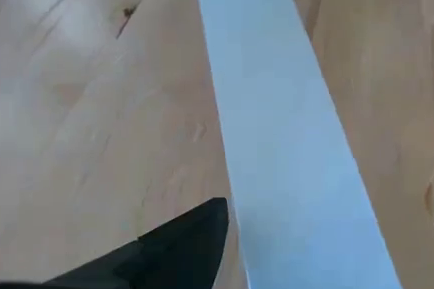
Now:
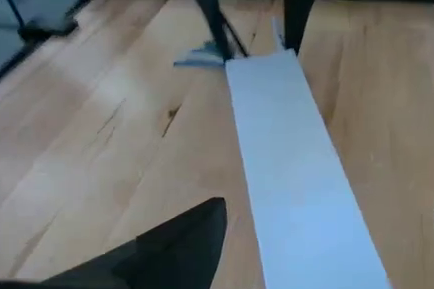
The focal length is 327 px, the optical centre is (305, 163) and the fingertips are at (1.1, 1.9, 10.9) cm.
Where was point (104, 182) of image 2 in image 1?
[44, 85]
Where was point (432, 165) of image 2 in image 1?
[415, 97]
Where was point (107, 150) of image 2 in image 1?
[47, 48]
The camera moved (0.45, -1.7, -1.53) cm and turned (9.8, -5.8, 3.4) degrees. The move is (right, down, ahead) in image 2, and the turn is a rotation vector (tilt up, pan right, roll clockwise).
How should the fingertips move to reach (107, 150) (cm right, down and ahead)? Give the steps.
In image 1: (47, 48)
Lens distortion: small
Without the rotation = (47, 48) rotated by (-9.8, 5.8, -3.4) degrees = (101, 126)
Disparity in y = 126 − 150 = -24 px
Pixels from centre = 126 − 163 = -37 px
Depth = (focal length × move down − pixels from centre × move ahead) ÷ disparity = (327 × (-1.7) − (-37) × (-1.53)) ÷ (-24) = (-555.9 − 56.61) ÷ (-24) = -612.51 ÷ (-24) = 25.5 cm
Right of the camera ≈ -15.6 cm
Down from the camera ≈ -1.0 cm
From the fingertips = (right, down, depth) − fingertips = (-15.6, -1.0, 25.5) − (1.1, 1.9, 10.9) = (-16.7, -2.9, 14.6) cm
Between the fingers? no
